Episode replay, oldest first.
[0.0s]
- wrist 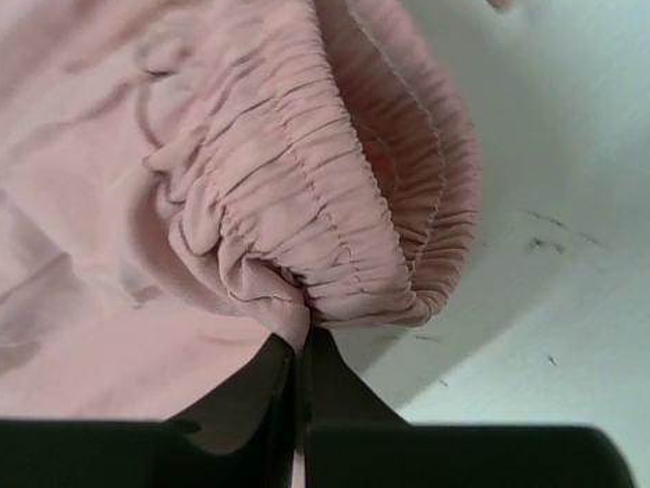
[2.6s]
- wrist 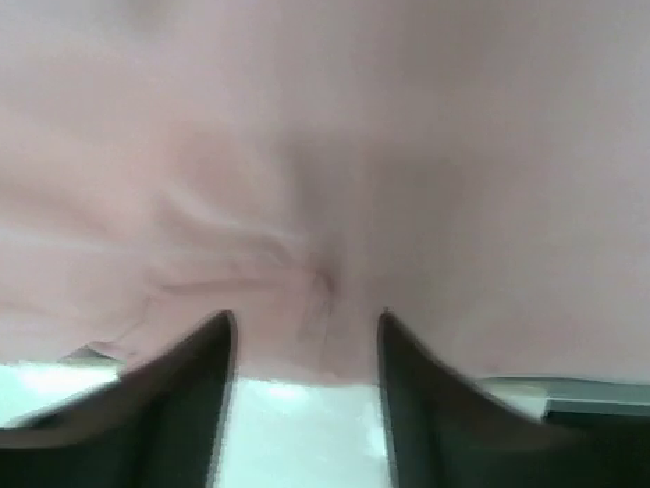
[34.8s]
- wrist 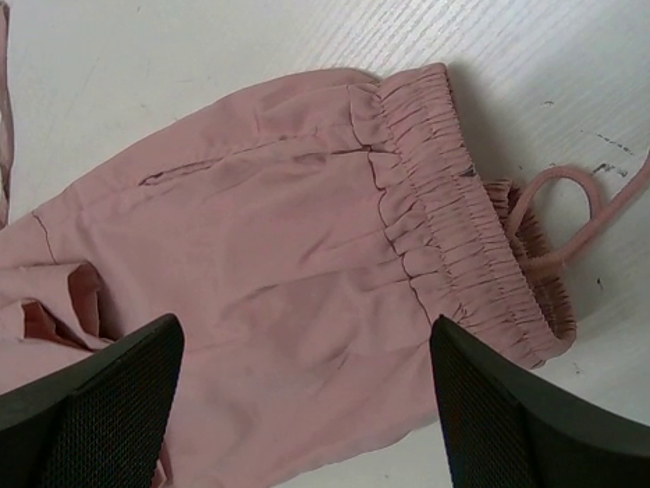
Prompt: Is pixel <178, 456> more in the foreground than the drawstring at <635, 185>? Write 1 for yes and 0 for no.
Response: 0

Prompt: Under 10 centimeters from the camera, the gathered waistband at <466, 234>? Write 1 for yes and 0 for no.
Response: 0

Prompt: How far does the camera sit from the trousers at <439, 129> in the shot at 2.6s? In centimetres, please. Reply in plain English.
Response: 18.3 centimeters or so.

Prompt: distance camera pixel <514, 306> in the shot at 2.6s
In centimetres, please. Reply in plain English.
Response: 22.6 centimeters or so.

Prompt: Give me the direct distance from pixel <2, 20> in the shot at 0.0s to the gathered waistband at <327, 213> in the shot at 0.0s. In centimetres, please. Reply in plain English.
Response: It's about 17.8 centimeters.

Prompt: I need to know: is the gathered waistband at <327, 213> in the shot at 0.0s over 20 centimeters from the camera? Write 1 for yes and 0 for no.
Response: 0

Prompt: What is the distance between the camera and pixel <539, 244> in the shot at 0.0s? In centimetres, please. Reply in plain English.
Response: That's 22.0 centimeters.

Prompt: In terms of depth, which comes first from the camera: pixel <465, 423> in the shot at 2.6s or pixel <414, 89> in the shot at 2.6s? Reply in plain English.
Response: Pretty sure it's pixel <465, 423> in the shot at 2.6s.

